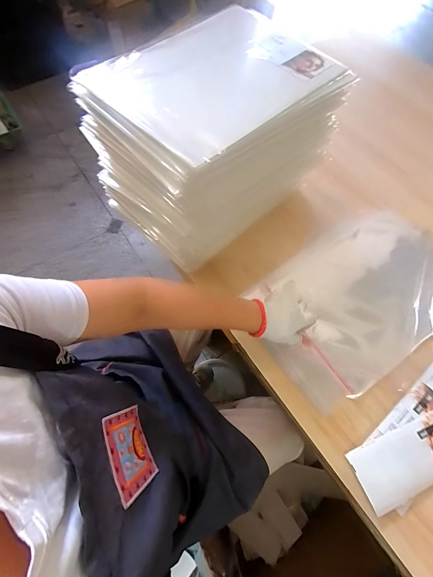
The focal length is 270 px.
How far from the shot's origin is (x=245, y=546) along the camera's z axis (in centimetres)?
93.8

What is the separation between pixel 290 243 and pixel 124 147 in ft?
1.342

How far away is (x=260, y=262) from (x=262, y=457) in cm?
40.8

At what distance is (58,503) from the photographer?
187 mm

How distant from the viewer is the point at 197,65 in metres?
0.521

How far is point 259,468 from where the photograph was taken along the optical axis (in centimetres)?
50.7

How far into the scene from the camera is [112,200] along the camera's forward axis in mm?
641

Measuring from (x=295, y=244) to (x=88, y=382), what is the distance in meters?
0.533

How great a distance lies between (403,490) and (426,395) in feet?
0.550

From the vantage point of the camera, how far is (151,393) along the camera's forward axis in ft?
1.511

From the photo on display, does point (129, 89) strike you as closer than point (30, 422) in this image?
No

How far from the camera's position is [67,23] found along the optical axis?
5.999 feet

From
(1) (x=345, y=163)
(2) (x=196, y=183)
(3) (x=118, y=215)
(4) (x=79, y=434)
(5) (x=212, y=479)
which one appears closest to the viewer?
(4) (x=79, y=434)

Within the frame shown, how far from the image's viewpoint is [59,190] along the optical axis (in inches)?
64.57

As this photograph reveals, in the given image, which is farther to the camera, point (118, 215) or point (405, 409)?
point (118, 215)

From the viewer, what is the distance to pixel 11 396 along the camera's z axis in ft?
0.618

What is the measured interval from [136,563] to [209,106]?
751 mm

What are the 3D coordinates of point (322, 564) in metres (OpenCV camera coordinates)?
(0.317, 0.827, 0.792)

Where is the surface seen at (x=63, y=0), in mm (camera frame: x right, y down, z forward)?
(-925, -1740, 1673)

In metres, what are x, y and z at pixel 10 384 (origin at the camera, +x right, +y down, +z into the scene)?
(-0.148, 0.069, 0.191)

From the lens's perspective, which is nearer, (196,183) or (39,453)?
(39,453)

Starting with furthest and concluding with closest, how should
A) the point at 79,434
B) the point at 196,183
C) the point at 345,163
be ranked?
the point at 345,163 > the point at 196,183 > the point at 79,434

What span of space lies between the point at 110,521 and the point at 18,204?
1865 mm
